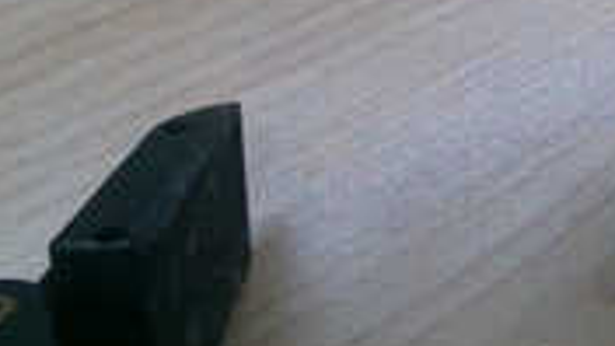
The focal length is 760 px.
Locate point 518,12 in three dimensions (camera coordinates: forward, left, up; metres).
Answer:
(0.125, -0.036, 0.027)

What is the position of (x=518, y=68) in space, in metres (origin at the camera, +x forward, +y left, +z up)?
(0.120, -0.035, 0.017)

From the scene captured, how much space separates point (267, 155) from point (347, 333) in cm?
3.0

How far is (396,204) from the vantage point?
4.43 inches

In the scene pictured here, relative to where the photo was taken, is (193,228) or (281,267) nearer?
(193,228)

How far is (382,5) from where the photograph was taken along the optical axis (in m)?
0.129

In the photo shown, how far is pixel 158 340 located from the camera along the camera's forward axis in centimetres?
7.3

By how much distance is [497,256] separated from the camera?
0.352 feet

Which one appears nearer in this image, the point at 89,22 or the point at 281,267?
the point at 281,267

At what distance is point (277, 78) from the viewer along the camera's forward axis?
12.5 cm

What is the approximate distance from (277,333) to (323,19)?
0.054m

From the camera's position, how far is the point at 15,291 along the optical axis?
0.073m

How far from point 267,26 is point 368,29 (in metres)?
0.017

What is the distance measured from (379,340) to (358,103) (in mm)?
38

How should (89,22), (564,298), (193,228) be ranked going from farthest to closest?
(89,22) → (564,298) → (193,228)

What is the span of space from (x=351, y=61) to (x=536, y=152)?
0.034 metres

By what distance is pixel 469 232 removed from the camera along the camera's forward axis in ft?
0.359

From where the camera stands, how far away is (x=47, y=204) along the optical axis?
120mm

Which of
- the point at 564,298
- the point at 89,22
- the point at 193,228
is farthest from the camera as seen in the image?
the point at 89,22

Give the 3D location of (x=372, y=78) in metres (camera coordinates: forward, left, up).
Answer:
(0.123, -0.011, 0.015)

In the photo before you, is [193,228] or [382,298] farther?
[382,298]

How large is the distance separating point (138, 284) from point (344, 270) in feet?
0.143

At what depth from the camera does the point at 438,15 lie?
127 mm
